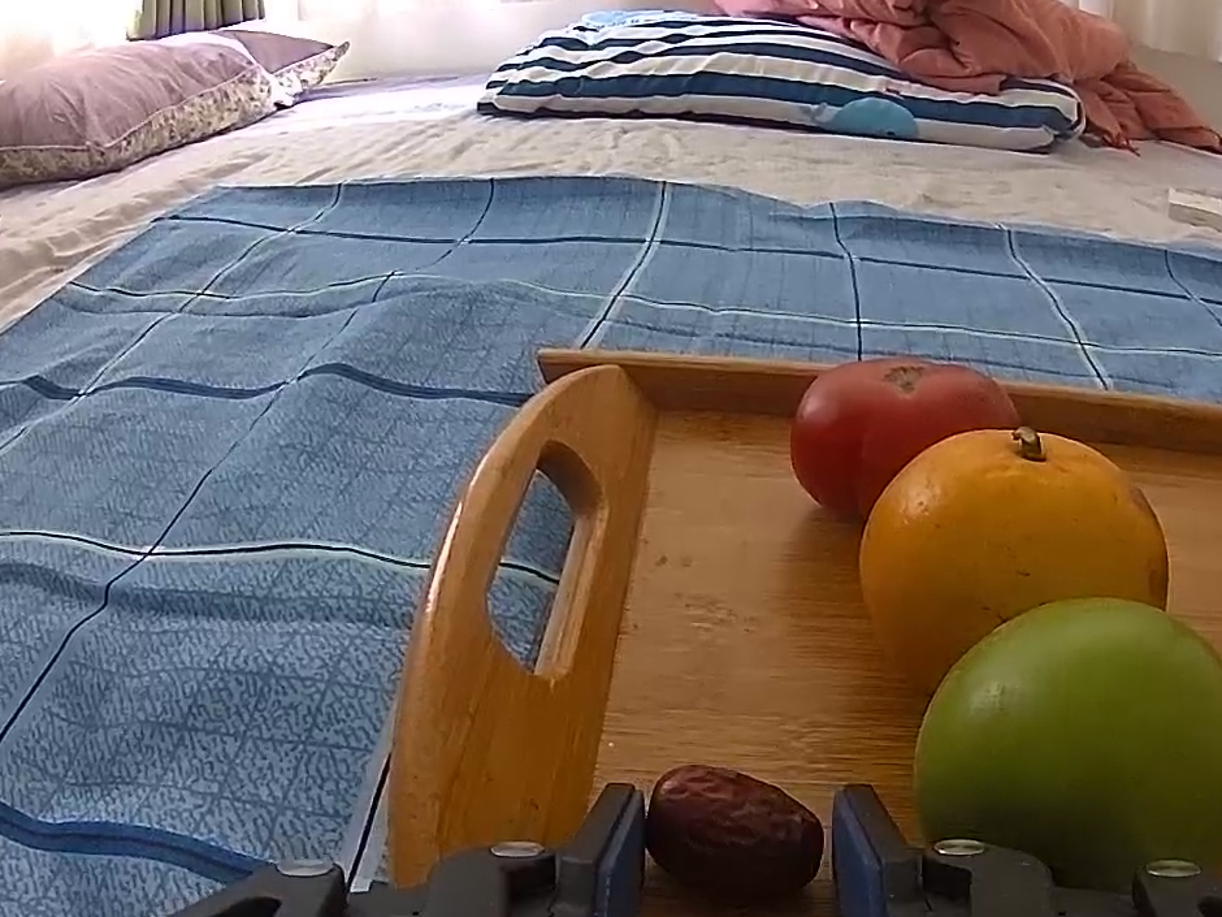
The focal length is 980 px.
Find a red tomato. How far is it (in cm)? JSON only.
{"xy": [867, 416], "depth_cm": 24.3}
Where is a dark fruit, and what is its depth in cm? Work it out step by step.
Location: (723, 833)
Edges: (712, 895), (751, 777)
Size in pixels = sqrt((751 - 712)^2 + (895 - 777)^2) = 124 px
Real size ≈ 2.1 cm
Distance from the camera = focal length * real size / size in pixels = 980 * 2.1 / 124 = 16.6 cm
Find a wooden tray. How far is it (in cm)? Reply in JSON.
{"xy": [709, 615], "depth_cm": 23.3}
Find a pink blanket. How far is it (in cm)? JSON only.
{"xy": [947, 22], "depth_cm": 96.3}
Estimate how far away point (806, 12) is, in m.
1.065
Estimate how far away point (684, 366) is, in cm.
31.8
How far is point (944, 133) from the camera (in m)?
0.967
